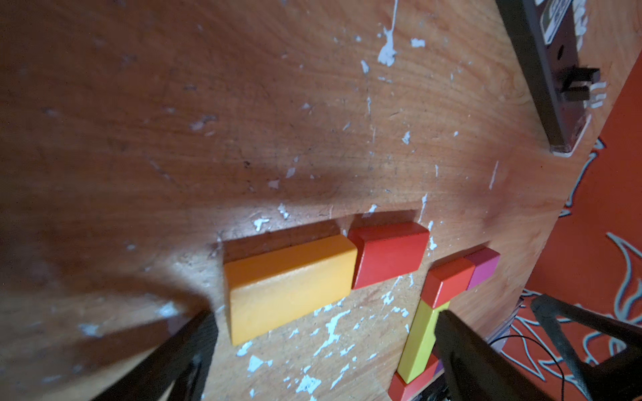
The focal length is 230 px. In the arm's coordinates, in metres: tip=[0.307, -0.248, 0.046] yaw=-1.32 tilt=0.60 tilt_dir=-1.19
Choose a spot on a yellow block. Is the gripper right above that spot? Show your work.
Yellow block: pixel (279, 284)
Going straight down, the gripper lands at: (311, 303)
Offset right in the picture ≈ -0.014 m
Offset up in the picture ≈ 0.017 m
Picture right, in the arm's axes = (cos(yaw), sin(yaw)) = (cos(-1.32), sin(-1.32)) = (0.248, -0.969)
Picture up, in the arm's axes = (-sin(yaw), cos(yaw)) = (0.969, 0.248)
Move = offset right · picture right + offset up · picture up = -0.014 · (0.248, -0.969) + 0.017 · (0.969, 0.248) = (0.013, 0.018) m
New position = tip + move = (0.307, -0.248) + (0.013, 0.018) = (0.320, -0.230) m
Length of the move = √(0.013² + 0.018²) = 0.022 m
Lined up (within 0.02 m)? 0.022 ≥ 0.02, so no
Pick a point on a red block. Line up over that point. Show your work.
Red block: pixel (391, 247)
Going straight down, the gripper lands at: (311, 303)
Offset right in the picture ≈ 0.053 m
Offset up in the picture ≈ 0.007 m
Picture right, in the arm's axes = (cos(yaw), sin(yaw)) = (cos(-1.32), sin(-1.32)) = (0.248, -0.969)
Picture up, in the arm's axes = (-sin(yaw), cos(yaw)) = (0.969, 0.248)
Move = offset right · picture right + offset up · picture up = 0.053 · (0.248, -0.969) + 0.007 · (0.969, 0.248) = (0.020, -0.050) m
New position = tip + move = (0.307, -0.248) + (0.020, -0.050) = (0.327, -0.298) m
Length of the move = √(0.020² + (-0.050)²) = 0.054 m
Lined up to begin with (within 0.02 m)? 0.054 ≥ 0.02, so no
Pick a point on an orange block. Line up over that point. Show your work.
Orange block: pixel (446, 283)
Going straight down, the gripper lands at: (311, 303)
Offset right in the picture ≈ 0.135 m
Offset up in the picture ≈ -0.059 m (measured parallel to the ground, though from here the point appears above the landing spot)
Picture right, in the arm's axes = (cos(yaw), sin(yaw)) = (cos(-1.32), sin(-1.32)) = (0.248, -0.969)
Picture up, in the arm's axes = (-sin(yaw), cos(yaw)) = (0.969, 0.248)
Move = offset right · picture right + offset up · picture up = 0.135 · (0.248, -0.969) + (-0.059) · (0.969, 0.248) = (-0.024, -0.145) m
New position = tip + move = (0.307, -0.248) + (-0.024, -0.145) = (0.283, -0.393) m
Length of the move = √((-0.024)² + (-0.145)²) = 0.147 m
Lined up to begin with (within 0.02 m)? 0.147 ≥ 0.02, so no
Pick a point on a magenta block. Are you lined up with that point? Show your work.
Magenta block: pixel (485, 258)
Going straight down, the gripper lands at: (311, 303)
Offset right in the picture ≈ 0.214 m
Offset up in the picture ≈ -0.069 m (measured parallel to the ground, though from here the point appears above the landing spot)
Picture right, in the arm's axes = (cos(yaw), sin(yaw)) = (cos(-1.32), sin(-1.32)) = (0.248, -0.969)
Picture up, in the arm's axes = (-sin(yaw), cos(yaw)) = (0.969, 0.248)
Move = offset right · picture right + offset up · picture up = 0.214 · (0.248, -0.969) + (-0.069) · (0.969, 0.248) = (-0.014, -0.224) m
New position = tip + move = (0.307, -0.248) + (-0.014, -0.224) = (0.293, -0.472) m
Length of the move = √((-0.014)² + (-0.224)²) = 0.224 m
Lined up (within 0.02 m)? 0.224 ≥ 0.02, so no
